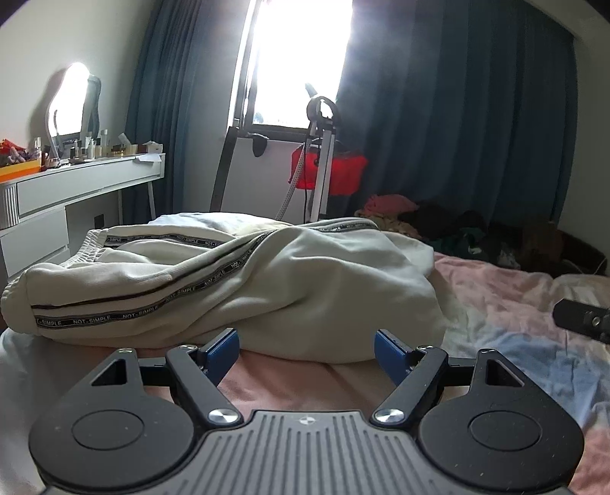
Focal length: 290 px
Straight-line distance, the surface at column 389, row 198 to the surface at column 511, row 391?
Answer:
~159.4 cm
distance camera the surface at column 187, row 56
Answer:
~151.9 cm
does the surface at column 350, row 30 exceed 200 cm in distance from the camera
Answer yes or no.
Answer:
no
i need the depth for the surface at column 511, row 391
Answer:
~6.0 cm
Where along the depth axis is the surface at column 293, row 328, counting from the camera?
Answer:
~31.0 cm
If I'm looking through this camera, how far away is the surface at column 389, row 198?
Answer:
~154.6 cm
